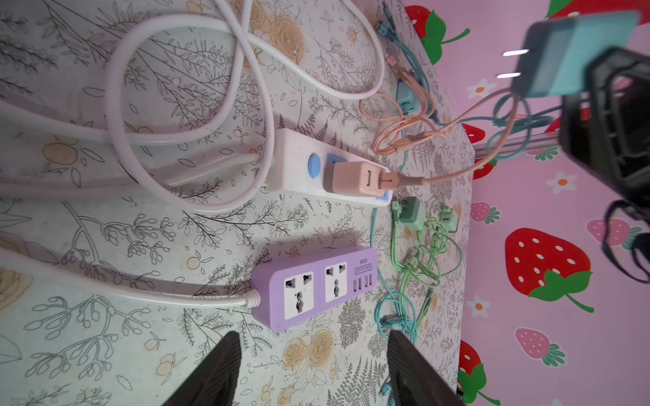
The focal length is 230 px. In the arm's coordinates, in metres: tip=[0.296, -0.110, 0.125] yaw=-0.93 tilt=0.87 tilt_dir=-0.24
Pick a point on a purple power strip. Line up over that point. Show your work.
Purple power strip: pixel (299, 284)
Where the gripper would land: (211, 287)
Error right in the image ≈ 0.065 m
Error up in the image ≈ -0.003 m
Image right, in the arm's axes = (cos(yaw), sin(yaw)) = (cos(-0.93), sin(-0.93)) = (0.598, -0.802)
Image up, in the arm's axes = (-sin(yaw), cos(yaw)) = (0.802, 0.598)
Move = error right · image right + error up · image up = 0.065 · (0.598, -0.802) + (-0.003) · (0.802, 0.598) = (0.036, -0.054) m
Goal = tip + move = (0.296, -0.110) + (0.036, -0.054) = (0.332, -0.164) m
Length of the move = √(0.036² + (-0.054)²) = 0.065 m
Already lined up (within 0.02 m)? 0.065 ≥ 0.02, so no
